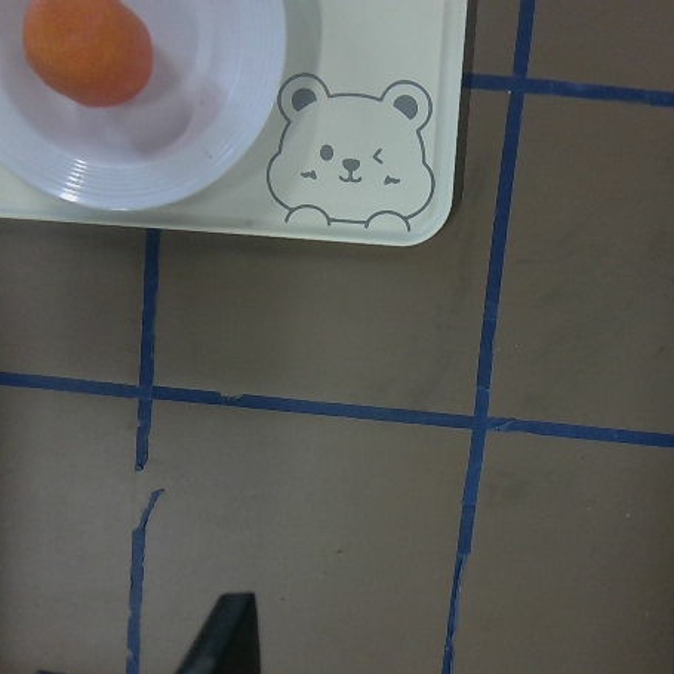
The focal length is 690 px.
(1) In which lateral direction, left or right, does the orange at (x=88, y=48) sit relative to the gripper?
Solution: left
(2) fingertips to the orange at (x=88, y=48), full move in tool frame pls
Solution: left: 20.4 cm, then up: 21.1 cm, then forward: 26.9 cm
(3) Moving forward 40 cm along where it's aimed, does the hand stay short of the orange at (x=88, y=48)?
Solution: no
